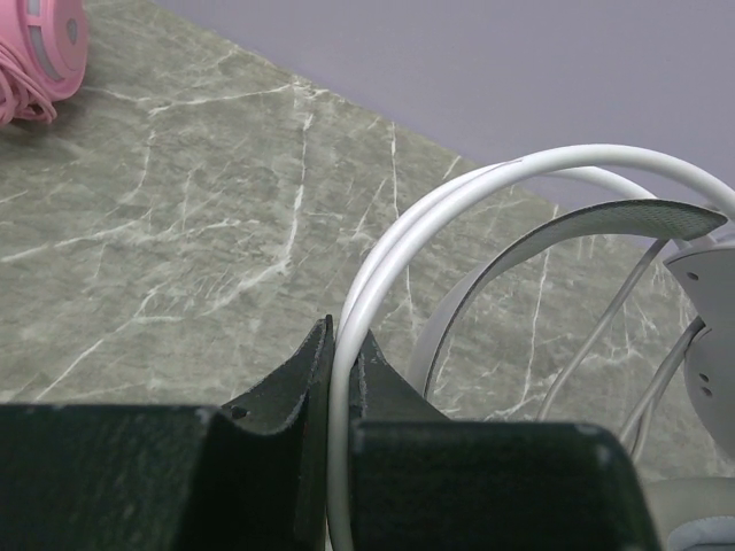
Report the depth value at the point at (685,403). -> The depth is 473 mm.
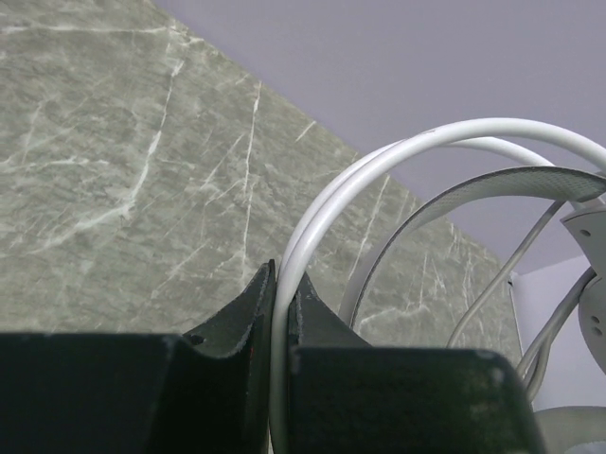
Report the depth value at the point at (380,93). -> The depth is 484 mm.
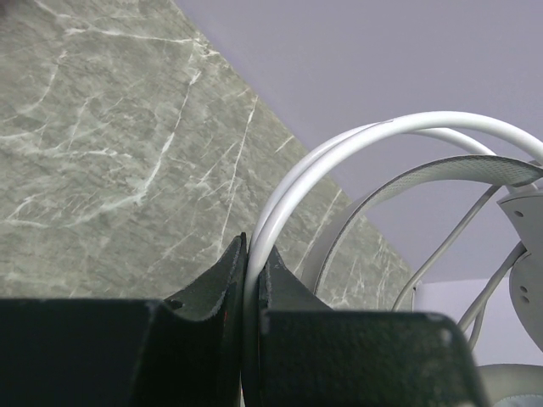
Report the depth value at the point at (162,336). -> The depth is 35 mm.
